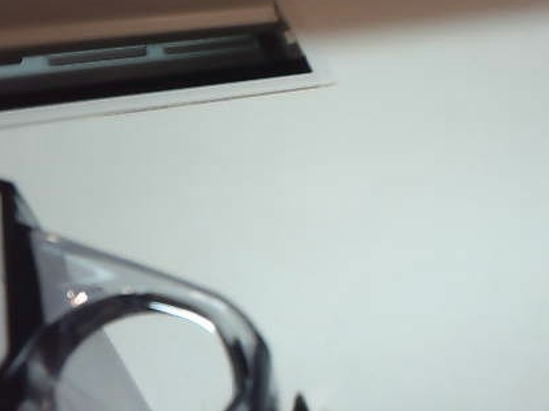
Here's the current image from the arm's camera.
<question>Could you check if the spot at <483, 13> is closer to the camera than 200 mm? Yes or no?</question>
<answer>no</answer>
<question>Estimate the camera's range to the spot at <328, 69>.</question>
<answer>407 mm</answer>
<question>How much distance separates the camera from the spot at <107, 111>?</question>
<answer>369 mm</answer>
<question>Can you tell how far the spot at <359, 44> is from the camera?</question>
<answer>429 mm</answer>
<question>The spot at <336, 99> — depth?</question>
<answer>385 mm</answer>
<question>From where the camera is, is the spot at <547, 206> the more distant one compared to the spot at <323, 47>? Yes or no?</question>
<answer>no</answer>
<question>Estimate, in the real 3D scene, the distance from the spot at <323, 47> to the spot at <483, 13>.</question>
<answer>144 mm</answer>
